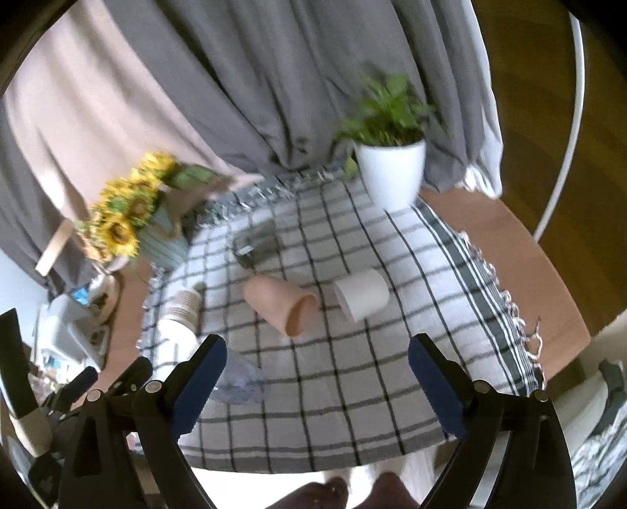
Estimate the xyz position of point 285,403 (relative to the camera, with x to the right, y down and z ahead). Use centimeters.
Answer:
(-4.5, 19.4, 30.8)

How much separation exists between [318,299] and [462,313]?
0.783 ft

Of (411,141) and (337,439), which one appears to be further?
(411,141)

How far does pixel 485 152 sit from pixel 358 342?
50.6 cm

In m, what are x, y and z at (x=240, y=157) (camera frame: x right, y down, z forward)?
(-0.207, -0.304, 0.589)

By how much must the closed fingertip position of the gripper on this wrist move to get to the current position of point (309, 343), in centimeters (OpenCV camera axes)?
(-1.2, 7.9, 22.9)

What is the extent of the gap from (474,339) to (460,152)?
14.76 inches

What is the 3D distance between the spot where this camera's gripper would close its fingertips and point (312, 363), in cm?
23.3

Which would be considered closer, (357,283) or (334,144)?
(357,283)

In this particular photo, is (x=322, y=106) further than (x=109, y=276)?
No

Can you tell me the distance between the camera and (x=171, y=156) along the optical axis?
443 mm

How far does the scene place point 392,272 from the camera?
400 millimetres

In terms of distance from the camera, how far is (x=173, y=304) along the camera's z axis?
0.39 m

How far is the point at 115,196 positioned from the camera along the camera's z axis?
1.133 ft

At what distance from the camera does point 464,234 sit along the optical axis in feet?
1.29

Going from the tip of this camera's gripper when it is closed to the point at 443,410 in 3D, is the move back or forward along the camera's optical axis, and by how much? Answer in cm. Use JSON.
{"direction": "back", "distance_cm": 6.4}

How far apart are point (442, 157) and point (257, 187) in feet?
1.53

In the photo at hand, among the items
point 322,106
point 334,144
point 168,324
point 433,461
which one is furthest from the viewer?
point 334,144

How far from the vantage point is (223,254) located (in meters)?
0.53

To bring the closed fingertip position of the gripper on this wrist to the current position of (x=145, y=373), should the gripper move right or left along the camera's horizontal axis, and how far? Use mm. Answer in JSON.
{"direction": "left", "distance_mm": 143}

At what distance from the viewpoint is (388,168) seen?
0.40m

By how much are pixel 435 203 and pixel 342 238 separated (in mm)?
232

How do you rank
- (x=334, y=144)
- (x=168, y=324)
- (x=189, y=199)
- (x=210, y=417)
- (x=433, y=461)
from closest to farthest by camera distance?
(x=433, y=461), (x=210, y=417), (x=168, y=324), (x=334, y=144), (x=189, y=199)

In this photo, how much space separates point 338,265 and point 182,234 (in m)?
0.41

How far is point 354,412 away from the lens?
280 millimetres

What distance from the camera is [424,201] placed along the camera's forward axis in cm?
48.4

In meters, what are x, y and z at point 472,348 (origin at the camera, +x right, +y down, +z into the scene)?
(0.229, 0.116, 0.285)
